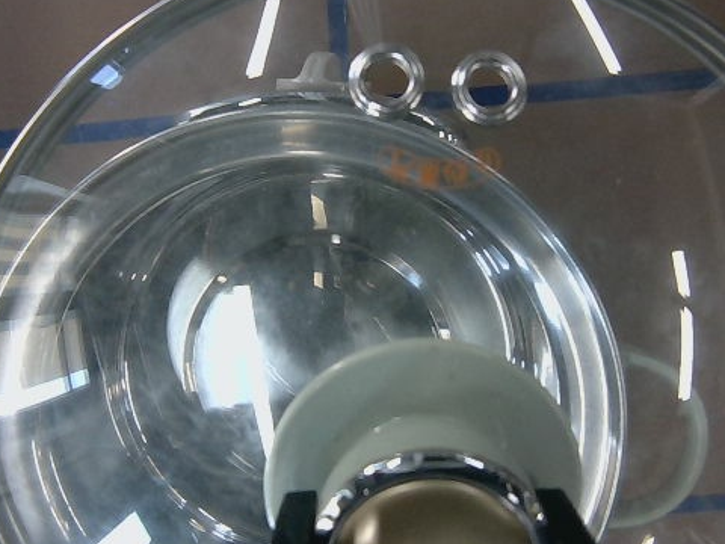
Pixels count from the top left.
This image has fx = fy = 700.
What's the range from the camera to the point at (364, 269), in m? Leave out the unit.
0.279
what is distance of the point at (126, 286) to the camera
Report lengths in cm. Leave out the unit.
24.0
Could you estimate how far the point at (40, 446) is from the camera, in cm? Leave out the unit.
21.4
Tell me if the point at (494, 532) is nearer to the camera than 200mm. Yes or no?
yes
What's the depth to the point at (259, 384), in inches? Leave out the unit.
11.1
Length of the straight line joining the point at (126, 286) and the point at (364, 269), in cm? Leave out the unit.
9.1
